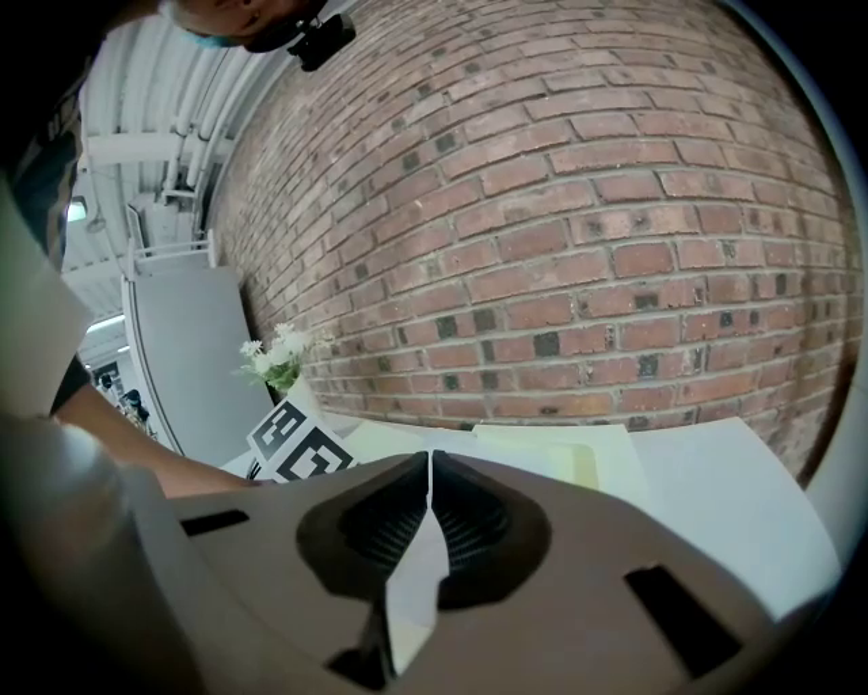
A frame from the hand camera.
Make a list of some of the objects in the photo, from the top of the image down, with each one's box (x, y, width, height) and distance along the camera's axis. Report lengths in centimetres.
1. white flower: [278, 333, 33, 21]; 42.3 cm
2. white flower: [240, 341, 22, 16]; 36.7 cm
3. white flower: [267, 341, 29, 24]; 37.3 cm
4. white flower: [251, 353, 23, 23]; 35.6 cm
5. yellow paper: [344, 421, 82, 42]; 42.3 cm
6. yellow paper: [486, 437, 112, 53]; 23.8 cm

